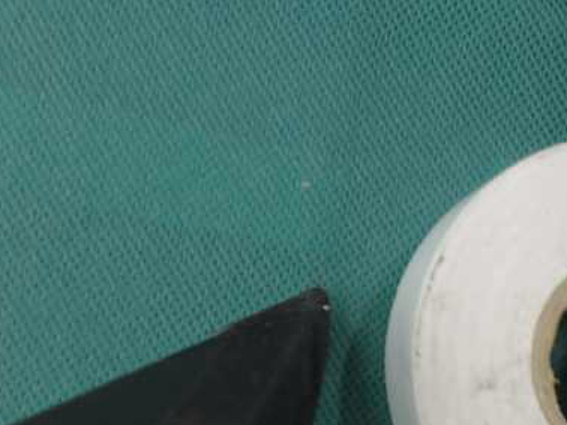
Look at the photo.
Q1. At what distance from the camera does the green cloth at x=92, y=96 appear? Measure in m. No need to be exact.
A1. 0.17 meters

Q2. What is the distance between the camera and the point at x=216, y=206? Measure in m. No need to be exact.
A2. 0.17 meters

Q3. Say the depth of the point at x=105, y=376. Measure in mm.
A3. 159 millimeters

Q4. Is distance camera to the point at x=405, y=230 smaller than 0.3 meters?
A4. Yes

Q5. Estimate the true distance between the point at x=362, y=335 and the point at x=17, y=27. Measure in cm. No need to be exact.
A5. 8 centimeters

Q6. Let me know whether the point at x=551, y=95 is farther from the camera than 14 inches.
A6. No

